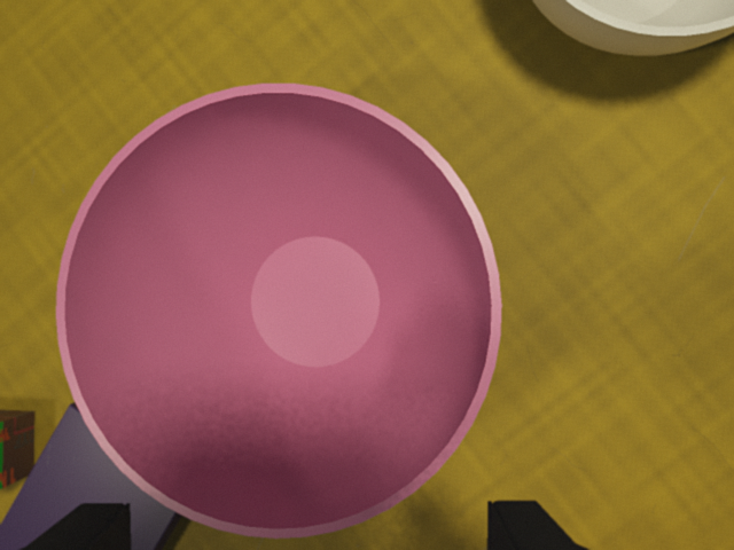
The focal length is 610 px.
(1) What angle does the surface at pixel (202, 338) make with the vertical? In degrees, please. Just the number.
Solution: 41
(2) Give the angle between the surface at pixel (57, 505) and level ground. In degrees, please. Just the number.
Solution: 0
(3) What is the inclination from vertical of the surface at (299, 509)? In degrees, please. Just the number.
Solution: 12
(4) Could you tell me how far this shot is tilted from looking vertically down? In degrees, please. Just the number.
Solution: 6
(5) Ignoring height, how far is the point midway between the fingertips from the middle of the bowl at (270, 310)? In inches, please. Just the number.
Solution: 2
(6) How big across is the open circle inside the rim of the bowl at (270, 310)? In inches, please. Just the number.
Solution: 5
